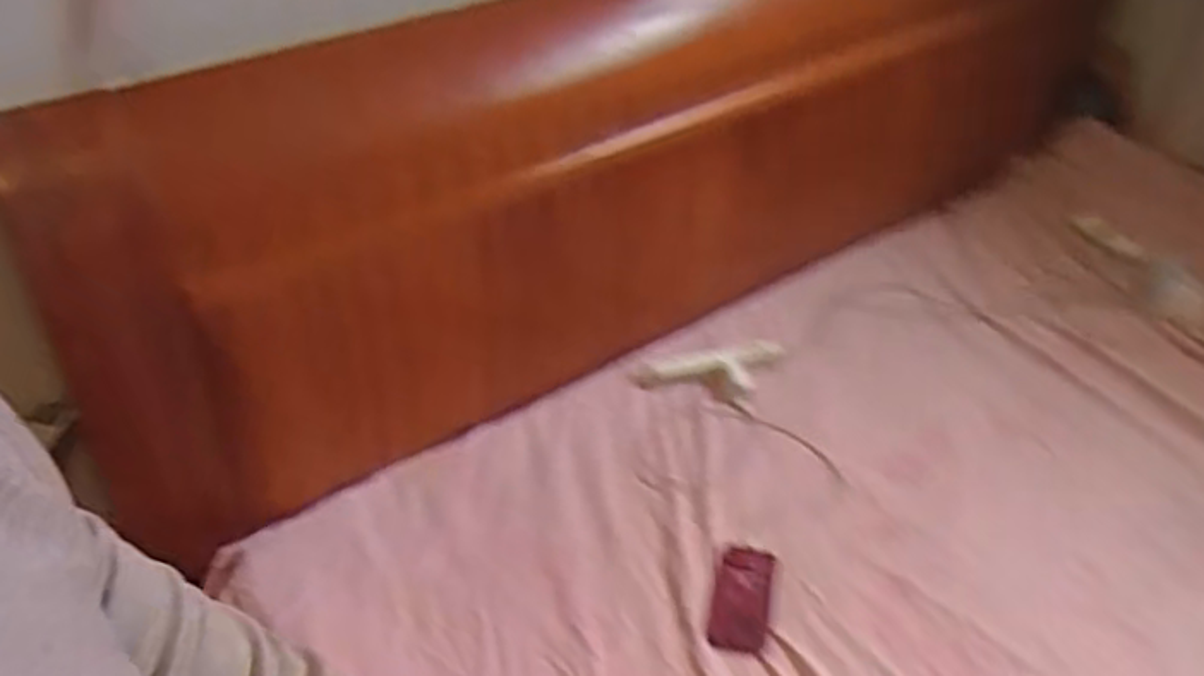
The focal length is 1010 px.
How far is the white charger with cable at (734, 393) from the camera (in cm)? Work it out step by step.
Edges: (629, 374), (842, 475)
Actual size across the view ~ 34.7 cm
Apparent size = sqrt((842 - 629)**2 + (475 - 374)**2) = 236 px
Depth = focal length * actual size / apparent size = 1010 * 34.7 / 236 = 148.5 cm
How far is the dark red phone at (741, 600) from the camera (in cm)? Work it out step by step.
Edges: (750, 546), (733, 651)
Actual size across the view ~ 13.2 cm
Apparent size = sqrt((750 - 733)**2 + (651 - 546)**2) = 106 px
Depth = focal length * actual size / apparent size = 1010 * 13.2 / 106 = 125.8 cm
